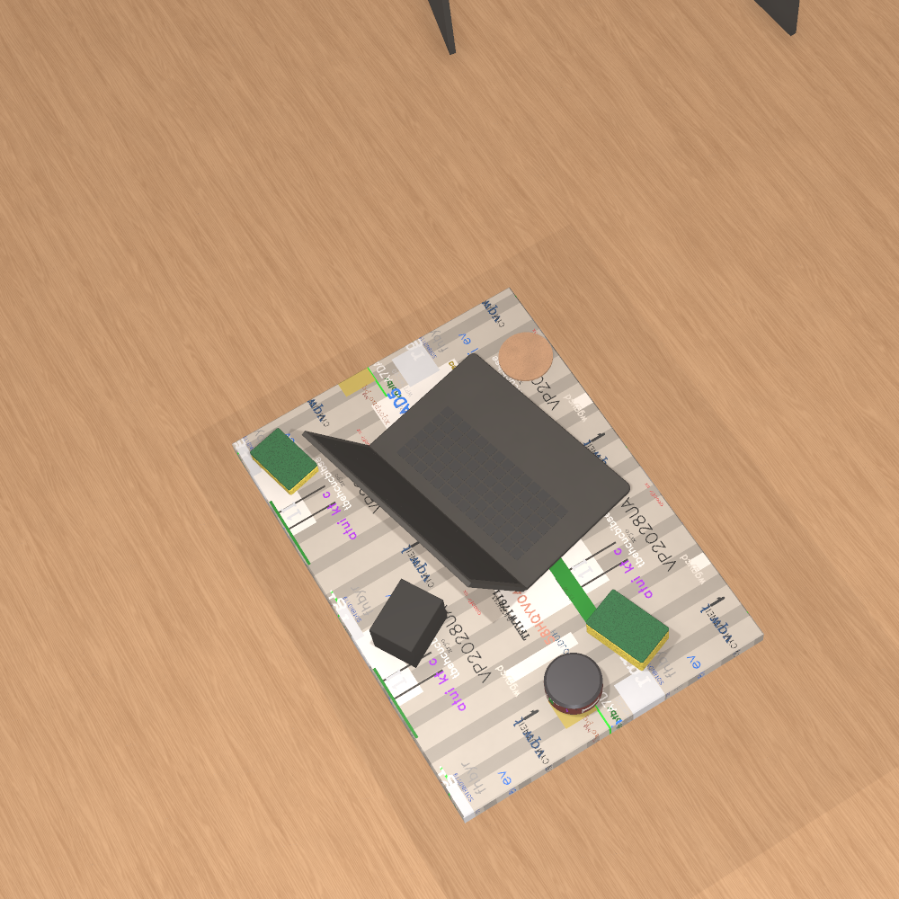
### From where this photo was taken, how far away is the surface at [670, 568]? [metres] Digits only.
2.87

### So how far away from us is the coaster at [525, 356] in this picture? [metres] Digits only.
3.05

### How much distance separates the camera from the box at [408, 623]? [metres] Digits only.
2.79

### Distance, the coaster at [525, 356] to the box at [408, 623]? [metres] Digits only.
0.51

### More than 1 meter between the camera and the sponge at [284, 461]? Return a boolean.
true

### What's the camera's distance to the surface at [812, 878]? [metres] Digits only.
3.25

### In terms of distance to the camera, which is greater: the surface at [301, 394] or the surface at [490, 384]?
surface at [301, 394]

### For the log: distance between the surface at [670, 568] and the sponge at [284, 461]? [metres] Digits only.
0.61

